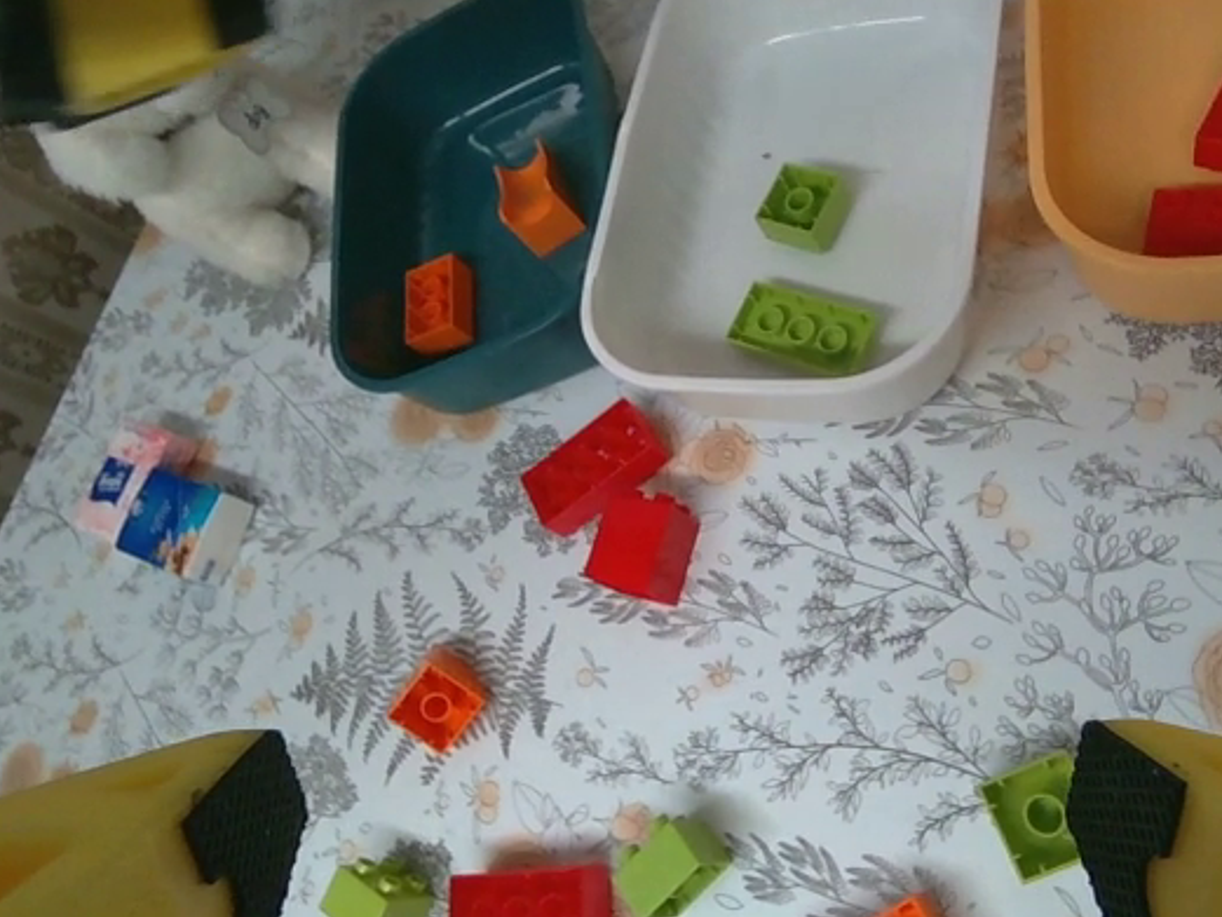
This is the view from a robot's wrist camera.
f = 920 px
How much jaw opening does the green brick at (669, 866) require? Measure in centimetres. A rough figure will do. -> Roughly 4 cm.
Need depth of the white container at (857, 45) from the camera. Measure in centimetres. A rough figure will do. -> Depth: 47 cm.
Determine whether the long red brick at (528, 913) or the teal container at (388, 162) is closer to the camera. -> The long red brick is in front.
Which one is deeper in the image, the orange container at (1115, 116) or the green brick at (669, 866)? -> It's the orange container.
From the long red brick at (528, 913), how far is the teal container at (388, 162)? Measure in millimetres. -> About 416 mm, straight-line.
